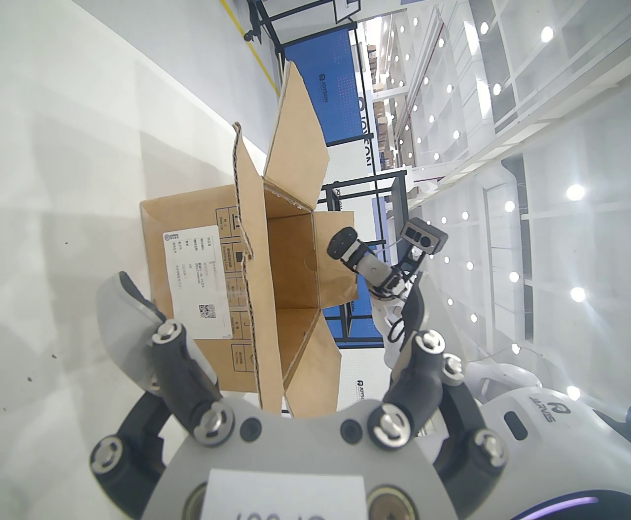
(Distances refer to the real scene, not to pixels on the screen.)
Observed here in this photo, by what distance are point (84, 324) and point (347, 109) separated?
364.5cm

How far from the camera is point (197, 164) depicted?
0.392m

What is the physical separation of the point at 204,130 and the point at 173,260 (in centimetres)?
28.0

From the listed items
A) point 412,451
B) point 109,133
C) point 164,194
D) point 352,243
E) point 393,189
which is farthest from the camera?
point 393,189

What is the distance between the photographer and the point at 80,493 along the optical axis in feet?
0.589

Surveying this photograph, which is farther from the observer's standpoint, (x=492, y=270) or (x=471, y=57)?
(x=492, y=270)

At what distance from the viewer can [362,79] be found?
299.2 centimetres

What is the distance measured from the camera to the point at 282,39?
119.01 inches

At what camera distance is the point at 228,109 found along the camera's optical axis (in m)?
1.804

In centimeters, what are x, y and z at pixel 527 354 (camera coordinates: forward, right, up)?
(391.1, 400.6, -160.5)

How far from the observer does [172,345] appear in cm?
7.7

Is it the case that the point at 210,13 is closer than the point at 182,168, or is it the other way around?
the point at 182,168

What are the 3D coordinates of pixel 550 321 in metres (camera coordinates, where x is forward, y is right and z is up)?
(3.537, 4.049, -0.932)

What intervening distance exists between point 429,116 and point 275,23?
363.1 cm

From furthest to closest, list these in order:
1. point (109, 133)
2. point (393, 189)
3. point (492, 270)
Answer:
point (492, 270) → point (393, 189) → point (109, 133)

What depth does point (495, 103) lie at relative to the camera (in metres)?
3.500

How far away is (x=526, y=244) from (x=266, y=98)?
4.745 meters

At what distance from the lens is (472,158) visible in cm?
393.3

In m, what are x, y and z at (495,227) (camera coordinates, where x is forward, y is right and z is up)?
(4.319, 3.682, 0.705)

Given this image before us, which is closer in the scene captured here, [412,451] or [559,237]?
[412,451]

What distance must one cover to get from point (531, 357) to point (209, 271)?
570.3 centimetres

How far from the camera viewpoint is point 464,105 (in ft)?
12.827

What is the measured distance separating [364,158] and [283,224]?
10.041 ft
